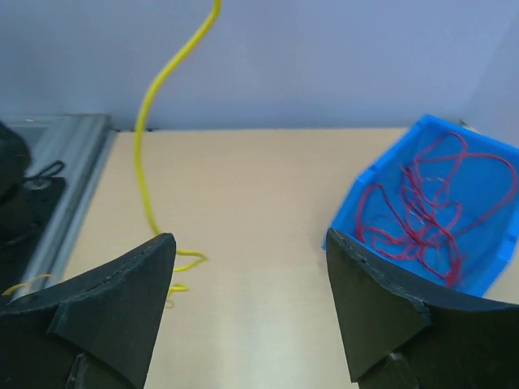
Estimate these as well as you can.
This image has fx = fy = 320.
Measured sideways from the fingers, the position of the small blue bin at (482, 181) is 30 cm to the right.
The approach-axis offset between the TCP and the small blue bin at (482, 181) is 21 cm.
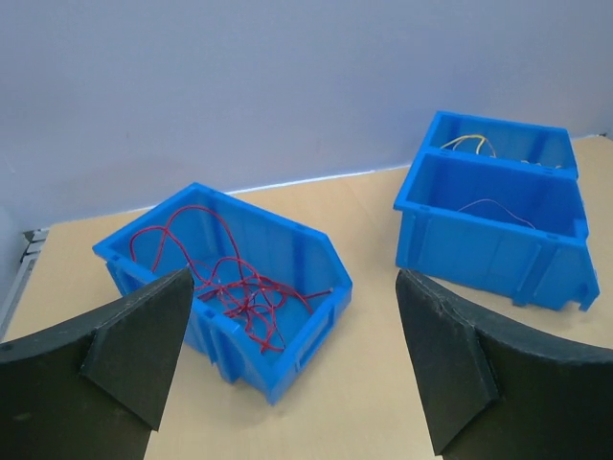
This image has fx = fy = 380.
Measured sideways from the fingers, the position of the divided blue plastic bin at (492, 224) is 21 cm to the right.
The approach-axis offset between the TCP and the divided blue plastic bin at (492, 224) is 18 cm.
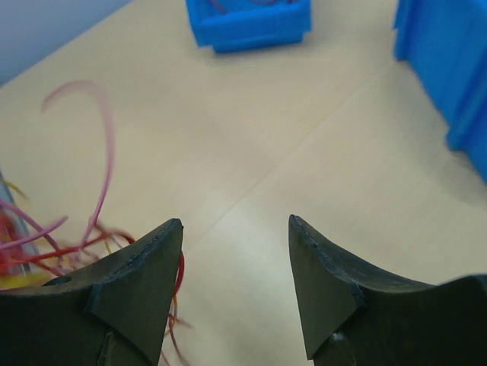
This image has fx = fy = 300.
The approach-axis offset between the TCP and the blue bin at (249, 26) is 31 cm.
